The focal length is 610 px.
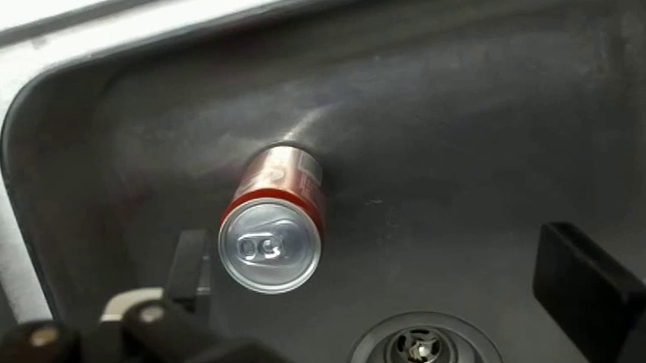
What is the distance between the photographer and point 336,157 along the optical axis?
1.340 feet

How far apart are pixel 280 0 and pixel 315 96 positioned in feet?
0.446

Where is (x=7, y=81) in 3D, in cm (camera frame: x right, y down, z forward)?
(-14.9, -4.7, 27.3)

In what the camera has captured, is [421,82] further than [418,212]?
No

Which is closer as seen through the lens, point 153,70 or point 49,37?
point 49,37

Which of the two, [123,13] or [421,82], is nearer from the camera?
[123,13]

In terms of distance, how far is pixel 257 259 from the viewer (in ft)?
1.046

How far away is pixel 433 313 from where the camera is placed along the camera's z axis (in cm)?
44.4

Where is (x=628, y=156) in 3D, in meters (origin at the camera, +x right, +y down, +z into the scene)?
(0.187, -0.016, 0.401)

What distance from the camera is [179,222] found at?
0.422 m

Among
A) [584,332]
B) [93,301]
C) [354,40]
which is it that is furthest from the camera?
[354,40]

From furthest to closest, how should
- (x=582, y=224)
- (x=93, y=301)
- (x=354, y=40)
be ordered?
(x=582, y=224) > (x=354, y=40) > (x=93, y=301)

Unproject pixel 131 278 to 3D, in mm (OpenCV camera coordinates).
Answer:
(-131, 66, 404)

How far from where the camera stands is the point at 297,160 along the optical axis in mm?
376

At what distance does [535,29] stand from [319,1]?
16.9 centimetres

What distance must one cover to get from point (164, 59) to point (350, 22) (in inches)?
4.74

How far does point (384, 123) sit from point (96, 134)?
0.187 m

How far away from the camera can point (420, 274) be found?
433mm

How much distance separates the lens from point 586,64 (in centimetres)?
38.5

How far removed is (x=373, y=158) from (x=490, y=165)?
0.074 m

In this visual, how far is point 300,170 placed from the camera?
1.177ft

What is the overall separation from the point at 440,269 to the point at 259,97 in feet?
0.565

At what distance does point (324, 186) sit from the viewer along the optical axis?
16.31 inches
